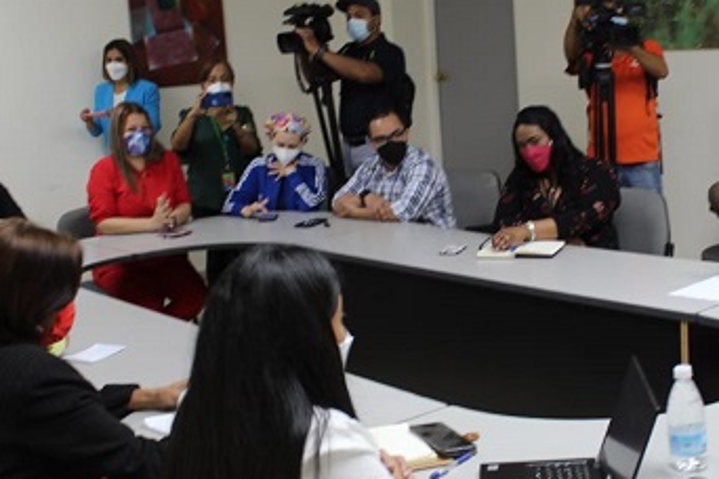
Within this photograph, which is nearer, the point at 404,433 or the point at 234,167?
the point at 404,433

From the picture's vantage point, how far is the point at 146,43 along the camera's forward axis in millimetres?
6662

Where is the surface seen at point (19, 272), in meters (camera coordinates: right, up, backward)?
(-0.61, -0.06, -2.03)

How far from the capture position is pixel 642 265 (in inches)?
133

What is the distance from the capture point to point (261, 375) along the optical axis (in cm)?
152

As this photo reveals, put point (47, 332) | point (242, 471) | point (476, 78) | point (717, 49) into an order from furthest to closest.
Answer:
point (476, 78) → point (717, 49) → point (47, 332) → point (242, 471)

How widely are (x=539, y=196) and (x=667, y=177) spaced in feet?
7.55

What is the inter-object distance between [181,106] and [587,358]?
4175 millimetres

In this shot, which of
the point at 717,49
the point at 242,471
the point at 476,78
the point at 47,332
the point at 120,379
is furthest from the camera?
the point at 476,78

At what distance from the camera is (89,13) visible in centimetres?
648

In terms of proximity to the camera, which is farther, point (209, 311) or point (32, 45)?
point (32, 45)

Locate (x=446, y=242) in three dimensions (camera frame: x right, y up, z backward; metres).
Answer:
(0.33, -0.01, -3.99)

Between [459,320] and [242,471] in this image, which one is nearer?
[242,471]

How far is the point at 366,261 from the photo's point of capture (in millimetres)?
3826

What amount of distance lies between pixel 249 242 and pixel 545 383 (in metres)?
1.38

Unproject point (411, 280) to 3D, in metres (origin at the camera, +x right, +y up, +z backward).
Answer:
(0.18, -0.14, -3.77)

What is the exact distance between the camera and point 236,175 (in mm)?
5854

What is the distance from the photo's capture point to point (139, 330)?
317 cm

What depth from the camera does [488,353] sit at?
141 inches

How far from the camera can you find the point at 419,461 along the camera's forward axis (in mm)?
1997

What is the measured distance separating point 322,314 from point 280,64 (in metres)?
5.83

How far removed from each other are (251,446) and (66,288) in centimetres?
73

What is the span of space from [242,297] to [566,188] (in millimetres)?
2639
